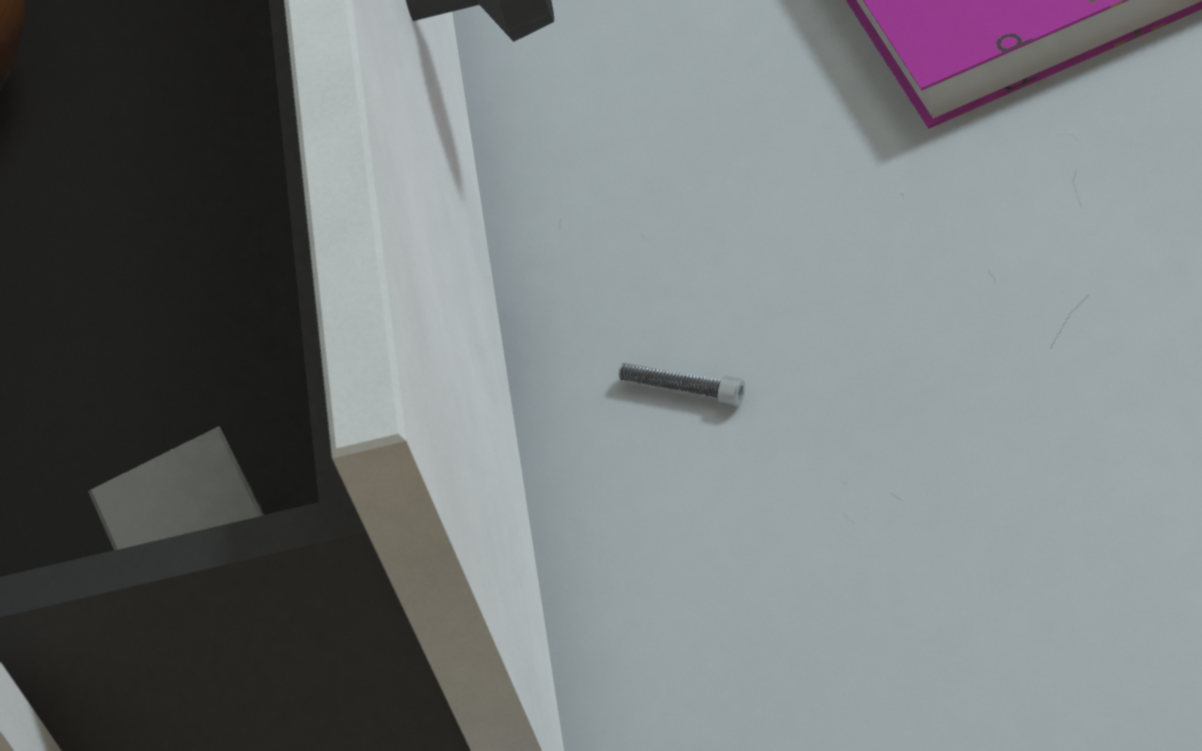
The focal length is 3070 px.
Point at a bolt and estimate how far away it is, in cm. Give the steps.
Location: (684, 382)
Edge pixels: (618, 370), (744, 393)
Size in pixels = sqrt((744 - 618)**2 + (393 - 370)**2) = 128 px
Physical size ~ 2.9 cm
Distance from the camera = focal length * physical size / size in pixels = 3070 * 2.9 / 128 = 69.6 cm
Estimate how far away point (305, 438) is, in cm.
64.7
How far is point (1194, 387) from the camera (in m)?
0.629
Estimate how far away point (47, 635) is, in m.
0.510
